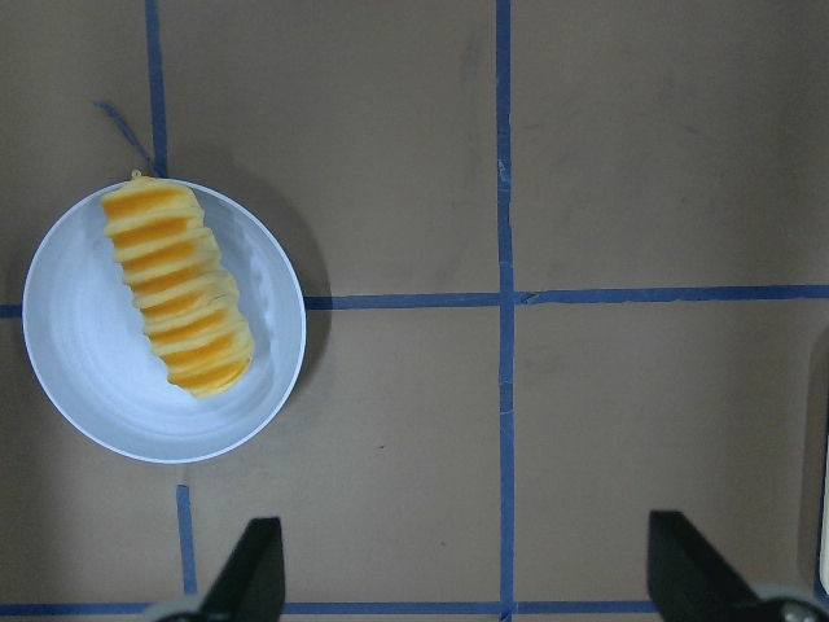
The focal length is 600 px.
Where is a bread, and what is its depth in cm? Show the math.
Position in the image: (174, 288)
Edge pixels: (138, 178), (223, 391)
Size in pixels = sqrt((223 - 138)**2 + (391 - 178)**2) = 229 px
Real size ~ 14.9 cm
Depth = focal length * real size / size in pixels = 600 * 14.9 / 229 = 39.0 cm
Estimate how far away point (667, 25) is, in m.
0.407
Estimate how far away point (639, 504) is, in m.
0.449
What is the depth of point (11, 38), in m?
0.420
